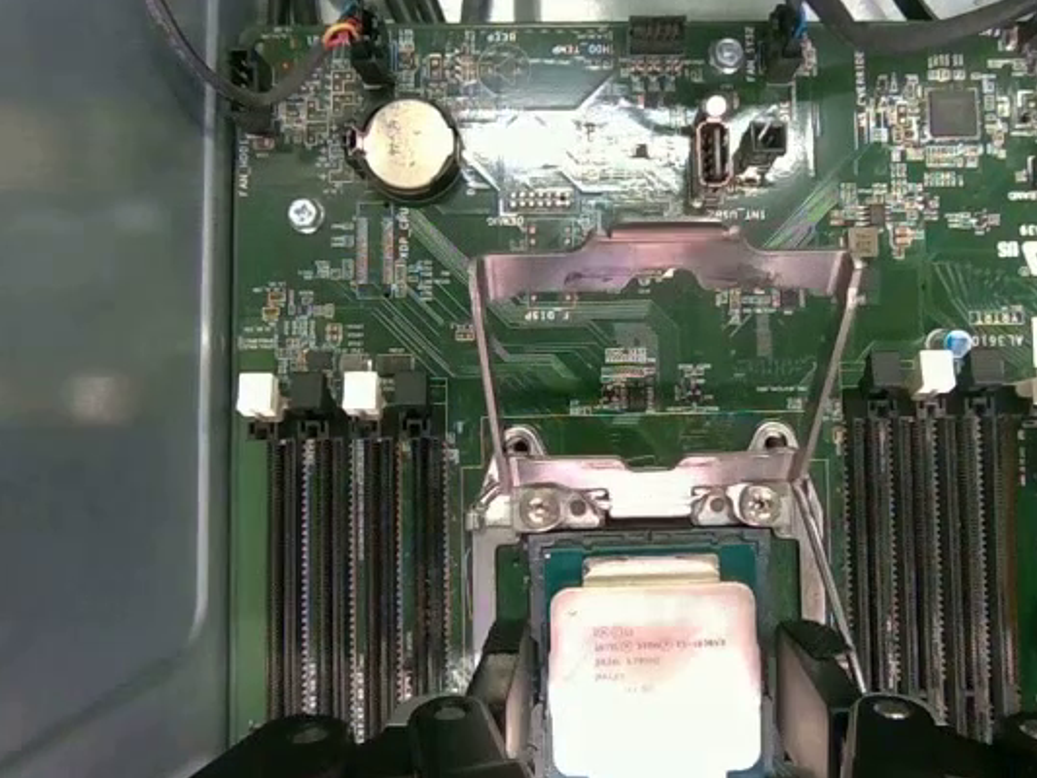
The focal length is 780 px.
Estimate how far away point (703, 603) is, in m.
0.16
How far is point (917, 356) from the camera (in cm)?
15.6
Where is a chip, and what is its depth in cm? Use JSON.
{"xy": [952, 104], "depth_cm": 17.5}
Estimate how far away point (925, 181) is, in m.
0.17
